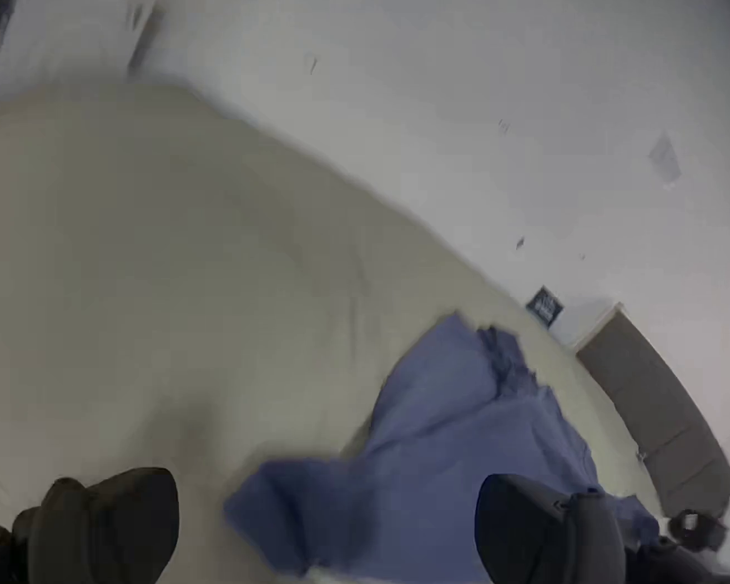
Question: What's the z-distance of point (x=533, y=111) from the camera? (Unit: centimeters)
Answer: About 93 cm.

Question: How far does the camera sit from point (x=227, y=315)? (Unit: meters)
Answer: Its depth is about 0.24 m.

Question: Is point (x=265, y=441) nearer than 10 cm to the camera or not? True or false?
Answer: false

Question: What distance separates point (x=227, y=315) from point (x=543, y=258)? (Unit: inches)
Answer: Just about 51 in.

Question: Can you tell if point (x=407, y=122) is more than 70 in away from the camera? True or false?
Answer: false

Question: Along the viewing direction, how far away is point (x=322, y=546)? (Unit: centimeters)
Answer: Maybe 15 cm.

